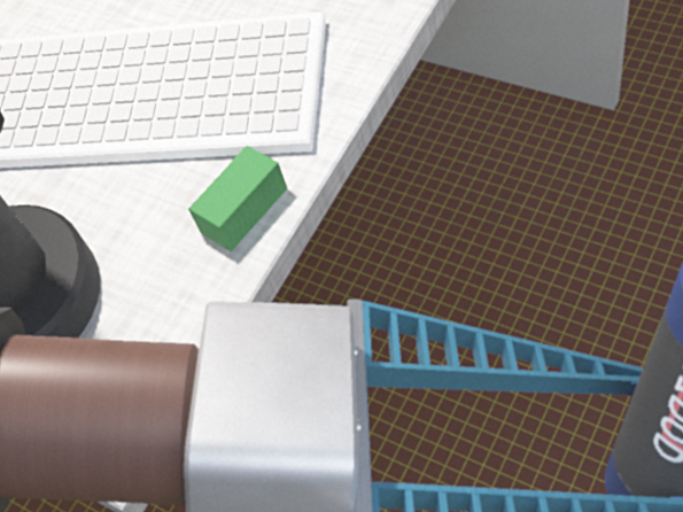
The keyboard at (x=153, y=91) is how far from the camera in centimetres? No need to be exact. Answer in a sentence.

The picture puts the keyboard at (x=153, y=91) at a depth of 75 cm.

Estimate the camera's range to the block at (x=238, y=198). (Unit: centimetres) No need to be exact. Answer in a sentence.

Measured from the camera, the block at (x=238, y=198) is 66 cm away.

What is the depth value of the surface at (x=212, y=95) in centimetres? No need to be exact. Answer in a sentence.

The distance between the lens and the surface at (x=212, y=95) is 73 cm.

For this image, determine the depth of the surface at (x=346, y=287). (Unit: centimetres) No need to be exact. Answer in a sentence.

The depth of the surface at (x=346, y=287) is 143 cm.

